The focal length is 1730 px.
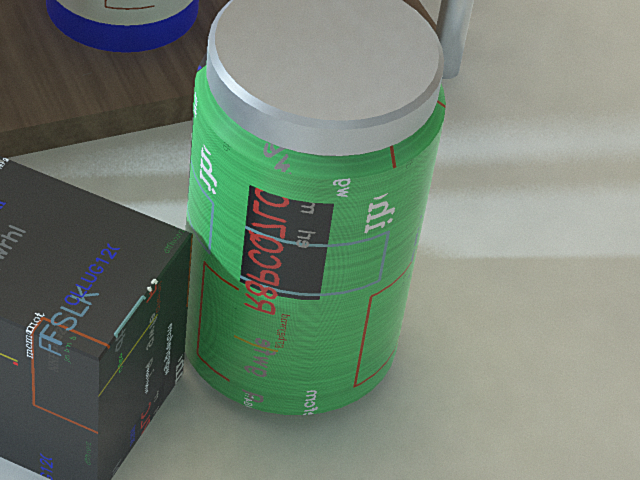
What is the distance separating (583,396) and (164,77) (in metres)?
0.224

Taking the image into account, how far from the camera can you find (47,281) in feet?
1.850

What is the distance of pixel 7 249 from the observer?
572 mm

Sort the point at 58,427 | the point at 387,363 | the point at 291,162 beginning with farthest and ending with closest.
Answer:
the point at 387,363
the point at 58,427
the point at 291,162

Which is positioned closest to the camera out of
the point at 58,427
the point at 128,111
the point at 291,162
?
the point at 291,162

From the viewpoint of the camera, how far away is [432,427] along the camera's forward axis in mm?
635

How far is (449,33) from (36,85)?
18.0 centimetres

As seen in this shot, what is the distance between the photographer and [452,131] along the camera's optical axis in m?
0.749

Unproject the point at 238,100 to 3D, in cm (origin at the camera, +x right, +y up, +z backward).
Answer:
(-2.5, 4.3, -53.6)

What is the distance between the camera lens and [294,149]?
1.761 ft

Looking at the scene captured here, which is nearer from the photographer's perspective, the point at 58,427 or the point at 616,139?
the point at 58,427

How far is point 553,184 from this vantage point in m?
0.733

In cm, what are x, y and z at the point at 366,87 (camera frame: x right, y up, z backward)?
(1.5, 4.8, -54.1)

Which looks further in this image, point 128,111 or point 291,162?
point 128,111

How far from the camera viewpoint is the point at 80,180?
706 millimetres

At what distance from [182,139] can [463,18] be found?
5.24 inches

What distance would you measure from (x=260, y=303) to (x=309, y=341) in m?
0.024

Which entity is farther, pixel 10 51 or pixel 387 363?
pixel 10 51

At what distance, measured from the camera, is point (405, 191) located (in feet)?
1.838

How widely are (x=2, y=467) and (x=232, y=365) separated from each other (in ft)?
0.288

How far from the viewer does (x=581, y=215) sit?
2.366ft

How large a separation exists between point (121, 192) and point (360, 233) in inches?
6.72

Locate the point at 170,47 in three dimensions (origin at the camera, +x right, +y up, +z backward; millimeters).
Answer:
(-65, 83, -746)
